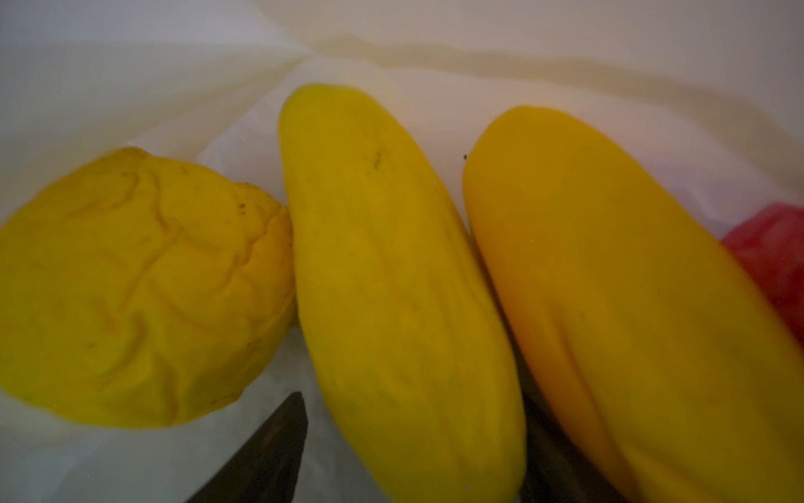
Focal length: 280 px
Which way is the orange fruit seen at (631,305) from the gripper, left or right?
From what I can see, right.

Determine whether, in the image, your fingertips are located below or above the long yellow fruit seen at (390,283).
The fingertips appear below the long yellow fruit seen at (390,283) in the image.

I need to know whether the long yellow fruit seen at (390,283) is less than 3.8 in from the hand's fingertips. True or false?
true

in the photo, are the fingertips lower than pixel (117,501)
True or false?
False.

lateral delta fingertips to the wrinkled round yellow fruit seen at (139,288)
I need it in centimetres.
Looks like 5.9 cm left.

